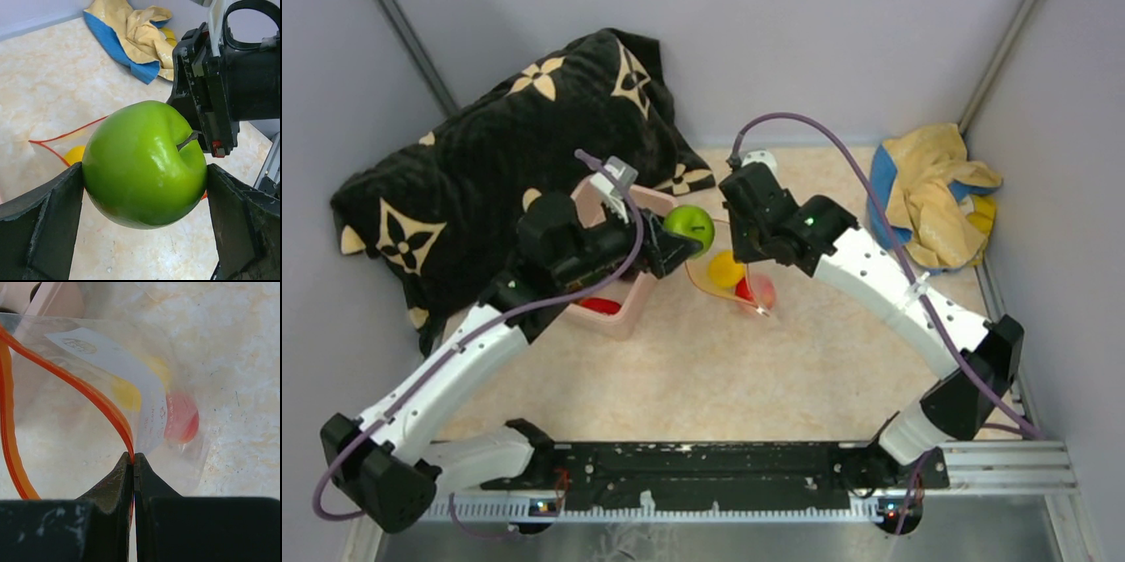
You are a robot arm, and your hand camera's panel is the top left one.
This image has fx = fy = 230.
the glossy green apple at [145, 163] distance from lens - 109mm
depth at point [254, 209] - 81mm
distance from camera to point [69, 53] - 608mm
